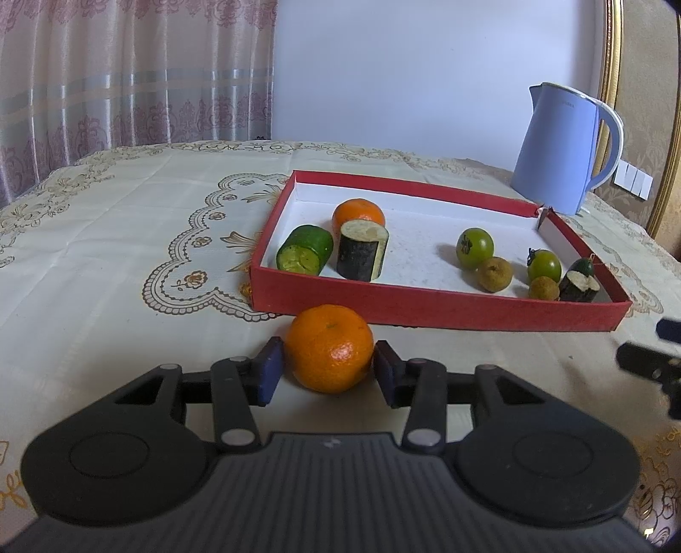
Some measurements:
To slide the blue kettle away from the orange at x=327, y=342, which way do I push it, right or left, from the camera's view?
right
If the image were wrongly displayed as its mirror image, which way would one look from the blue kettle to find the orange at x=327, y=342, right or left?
right
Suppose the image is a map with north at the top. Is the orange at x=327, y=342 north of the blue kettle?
no
